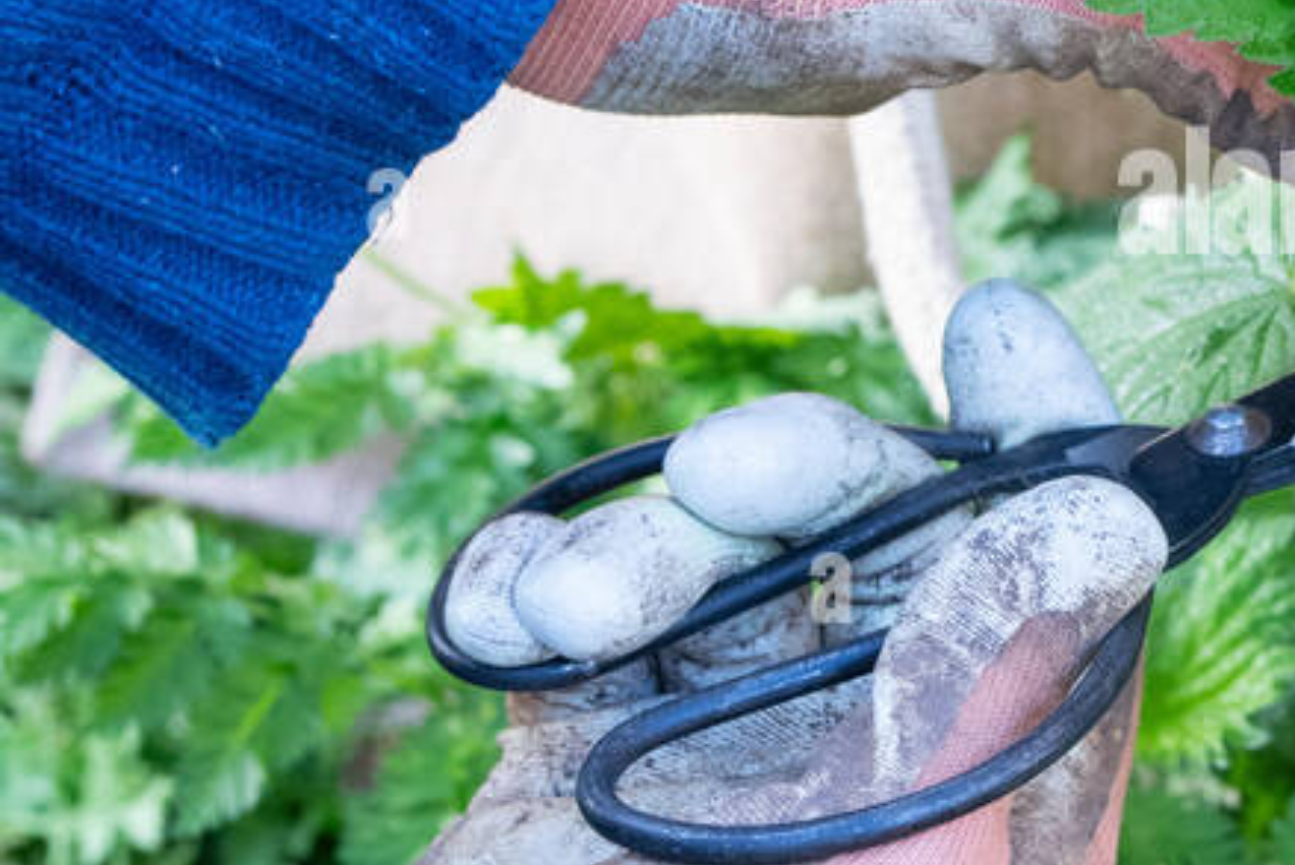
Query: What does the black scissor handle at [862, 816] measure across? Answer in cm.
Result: 4.3 cm
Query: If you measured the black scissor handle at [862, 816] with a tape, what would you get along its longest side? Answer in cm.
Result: 8.1 cm
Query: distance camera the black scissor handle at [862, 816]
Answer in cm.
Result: 75.0 cm
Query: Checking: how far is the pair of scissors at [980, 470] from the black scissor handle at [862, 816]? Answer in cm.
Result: 6.7 cm
